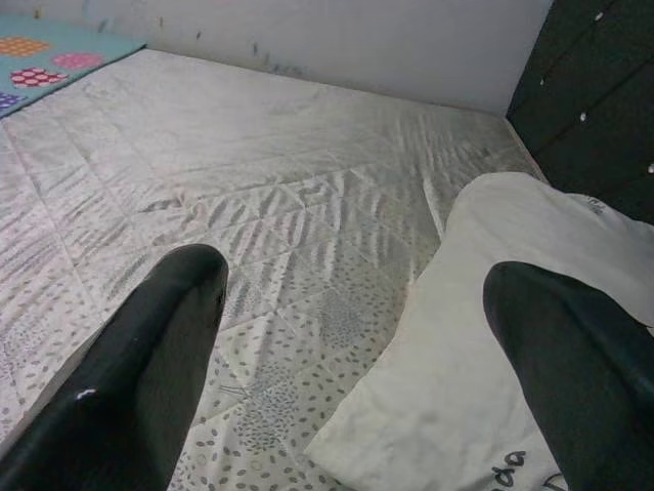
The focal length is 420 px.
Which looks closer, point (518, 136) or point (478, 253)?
point (478, 253)

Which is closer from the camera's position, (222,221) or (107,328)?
(107,328)

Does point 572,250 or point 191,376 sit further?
point 572,250

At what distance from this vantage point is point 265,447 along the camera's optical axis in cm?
42.8

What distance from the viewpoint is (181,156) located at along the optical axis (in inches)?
33.87

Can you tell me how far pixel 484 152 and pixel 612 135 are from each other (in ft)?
1.037

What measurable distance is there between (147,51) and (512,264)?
1502mm

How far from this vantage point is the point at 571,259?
49.6 cm

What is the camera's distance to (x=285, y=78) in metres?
1.331

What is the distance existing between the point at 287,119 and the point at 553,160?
675mm

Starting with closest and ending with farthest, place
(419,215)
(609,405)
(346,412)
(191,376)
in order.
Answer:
1. (609,405)
2. (191,376)
3. (346,412)
4. (419,215)

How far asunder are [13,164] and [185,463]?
0.660 m

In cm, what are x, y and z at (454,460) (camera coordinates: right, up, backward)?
(10.9, -18.3, -35.2)

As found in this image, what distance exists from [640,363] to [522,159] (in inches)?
45.91

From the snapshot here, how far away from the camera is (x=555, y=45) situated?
3.599ft

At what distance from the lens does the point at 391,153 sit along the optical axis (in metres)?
1.020

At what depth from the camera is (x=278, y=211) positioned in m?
0.759

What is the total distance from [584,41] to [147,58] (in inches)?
47.04

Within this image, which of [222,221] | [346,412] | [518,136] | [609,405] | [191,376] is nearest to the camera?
[609,405]

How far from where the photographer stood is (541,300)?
81mm

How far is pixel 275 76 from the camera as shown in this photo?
4.382ft

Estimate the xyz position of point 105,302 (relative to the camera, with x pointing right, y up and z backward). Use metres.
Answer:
(-0.286, -0.074, -0.541)

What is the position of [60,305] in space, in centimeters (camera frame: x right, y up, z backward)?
(-33.6, -7.6, -52.8)
